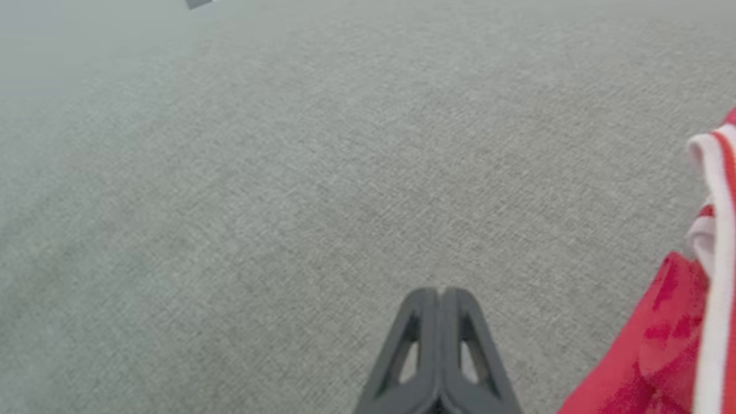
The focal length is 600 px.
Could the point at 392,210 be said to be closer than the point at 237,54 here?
Yes

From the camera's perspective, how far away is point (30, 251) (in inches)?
10.86

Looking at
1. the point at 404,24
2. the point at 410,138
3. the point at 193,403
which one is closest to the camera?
the point at 193,403

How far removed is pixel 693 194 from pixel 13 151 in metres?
0.340

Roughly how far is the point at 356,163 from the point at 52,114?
0.211 m

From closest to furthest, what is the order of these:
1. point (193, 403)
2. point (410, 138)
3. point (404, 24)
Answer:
point (193, 403), point (410, 138), point (404, 24)

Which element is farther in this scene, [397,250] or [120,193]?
[120,193]

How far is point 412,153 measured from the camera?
0.254 metres

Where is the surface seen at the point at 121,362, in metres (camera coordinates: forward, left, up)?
(0.217, 0.085, -0.054)

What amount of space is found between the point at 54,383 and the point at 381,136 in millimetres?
155

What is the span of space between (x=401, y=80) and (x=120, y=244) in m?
0.149

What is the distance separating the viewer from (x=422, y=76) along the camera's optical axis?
29.7 centimetres

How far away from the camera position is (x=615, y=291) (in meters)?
0.179

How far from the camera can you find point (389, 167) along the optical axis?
0.251 meters

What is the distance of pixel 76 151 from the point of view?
0.329 m

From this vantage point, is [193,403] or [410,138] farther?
[410,138]

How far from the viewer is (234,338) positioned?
0.693ft

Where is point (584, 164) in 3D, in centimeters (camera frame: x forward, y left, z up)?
(22.2, -8.4, 1.7)

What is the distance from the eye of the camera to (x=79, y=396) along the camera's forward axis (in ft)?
0.687

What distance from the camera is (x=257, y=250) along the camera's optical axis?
0.238 m

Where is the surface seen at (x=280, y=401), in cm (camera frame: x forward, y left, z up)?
(18.8, 2.7, -6.0)

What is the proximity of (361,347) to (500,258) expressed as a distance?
2.18 inches

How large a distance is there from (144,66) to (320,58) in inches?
4.79
